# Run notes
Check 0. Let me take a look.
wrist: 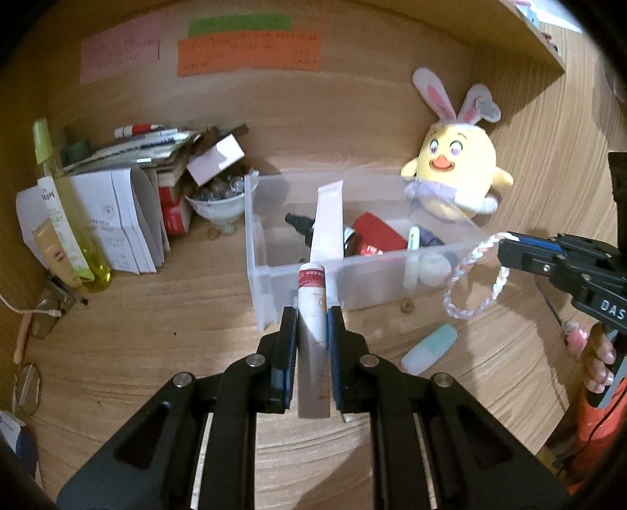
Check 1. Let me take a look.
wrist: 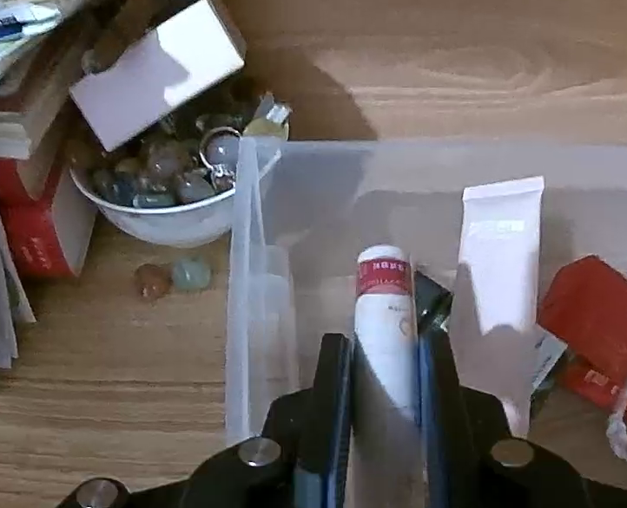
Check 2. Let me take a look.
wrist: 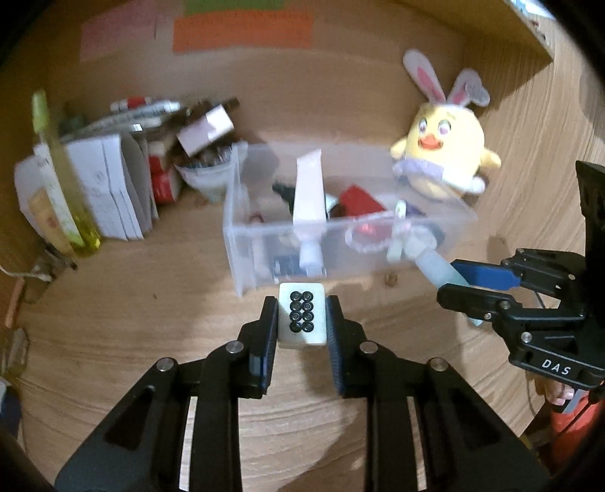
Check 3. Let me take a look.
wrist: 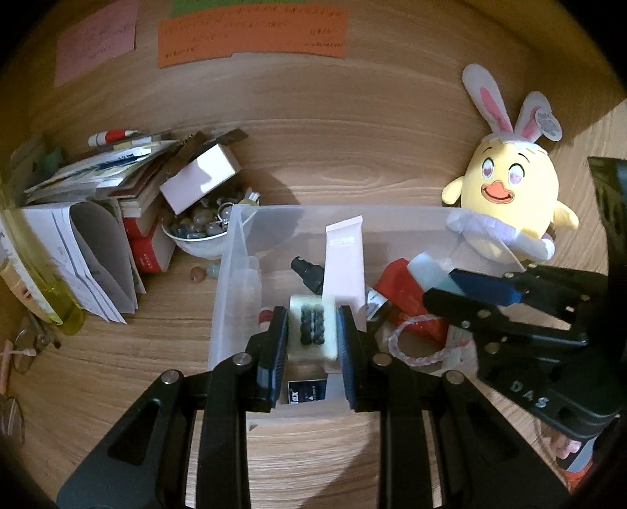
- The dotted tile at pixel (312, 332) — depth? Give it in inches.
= 4.5
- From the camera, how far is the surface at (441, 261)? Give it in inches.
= 10.8
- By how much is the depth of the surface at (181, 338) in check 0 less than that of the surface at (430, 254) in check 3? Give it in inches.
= 3.1
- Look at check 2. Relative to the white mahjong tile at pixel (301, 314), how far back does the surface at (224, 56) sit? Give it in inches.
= 5.0
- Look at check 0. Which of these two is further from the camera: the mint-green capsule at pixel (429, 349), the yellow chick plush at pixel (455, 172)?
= yellow chick plush
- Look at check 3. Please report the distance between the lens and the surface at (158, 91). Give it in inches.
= 7.2
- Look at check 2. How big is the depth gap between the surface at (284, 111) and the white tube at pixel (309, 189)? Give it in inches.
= 3.4
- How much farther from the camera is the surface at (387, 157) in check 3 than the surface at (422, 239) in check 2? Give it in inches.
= 3.3
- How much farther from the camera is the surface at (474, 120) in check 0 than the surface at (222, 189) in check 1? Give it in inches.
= 3.2
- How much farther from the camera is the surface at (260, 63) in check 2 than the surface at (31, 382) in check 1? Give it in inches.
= 2.0
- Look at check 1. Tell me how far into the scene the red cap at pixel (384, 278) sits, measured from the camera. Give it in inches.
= 5.2
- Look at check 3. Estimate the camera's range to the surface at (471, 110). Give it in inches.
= 9.8
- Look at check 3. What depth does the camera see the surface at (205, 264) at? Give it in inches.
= 9.7
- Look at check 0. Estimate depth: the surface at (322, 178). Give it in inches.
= 11.6
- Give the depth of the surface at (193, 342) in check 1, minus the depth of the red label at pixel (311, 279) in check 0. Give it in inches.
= 4.0
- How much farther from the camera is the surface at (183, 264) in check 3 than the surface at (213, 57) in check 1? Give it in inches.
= 1.6
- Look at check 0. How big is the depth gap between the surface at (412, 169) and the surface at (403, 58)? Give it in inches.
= 5.0
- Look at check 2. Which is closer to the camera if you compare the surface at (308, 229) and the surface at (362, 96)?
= surface at (308, 229)
